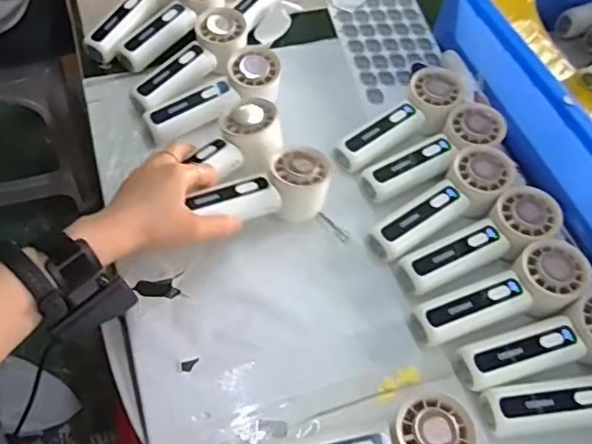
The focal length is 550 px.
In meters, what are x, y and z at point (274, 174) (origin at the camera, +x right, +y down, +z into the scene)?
(-0.021, -0.044, 0.499)

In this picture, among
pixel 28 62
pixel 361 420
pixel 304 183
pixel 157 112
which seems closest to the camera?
pixel 361 420

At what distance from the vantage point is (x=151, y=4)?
64.6 centimetres

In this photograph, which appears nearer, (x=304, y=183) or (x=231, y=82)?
(x=304, y=183)

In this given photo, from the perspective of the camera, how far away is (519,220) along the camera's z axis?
1.739 ft

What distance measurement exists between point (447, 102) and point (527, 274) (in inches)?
8.06

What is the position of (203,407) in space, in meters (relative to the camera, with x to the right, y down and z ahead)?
(-0.077, 0.153, 0.443)

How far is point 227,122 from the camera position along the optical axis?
0.535 meters

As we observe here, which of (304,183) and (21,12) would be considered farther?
(21,12)

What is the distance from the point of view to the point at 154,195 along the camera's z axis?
1.440 ft

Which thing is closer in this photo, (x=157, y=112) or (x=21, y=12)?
(x=157, y=112)

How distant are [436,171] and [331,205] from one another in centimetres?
11.3

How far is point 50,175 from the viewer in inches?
47.86

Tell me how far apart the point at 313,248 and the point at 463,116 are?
0.223 meters

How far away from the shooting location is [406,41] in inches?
28.98

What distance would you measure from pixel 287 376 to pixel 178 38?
0.408 metres

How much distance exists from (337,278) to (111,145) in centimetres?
27.5

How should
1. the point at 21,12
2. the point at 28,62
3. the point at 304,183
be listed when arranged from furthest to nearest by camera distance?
the point at 28,62
the point at 21,12
the point at 304,183

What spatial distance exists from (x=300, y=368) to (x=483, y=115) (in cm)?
33.4

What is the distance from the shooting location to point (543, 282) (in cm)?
50.4

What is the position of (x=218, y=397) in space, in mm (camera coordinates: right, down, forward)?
(-66, 146, 449)

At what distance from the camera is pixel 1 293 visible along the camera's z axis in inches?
14.46

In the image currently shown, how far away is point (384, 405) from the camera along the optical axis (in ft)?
1.500
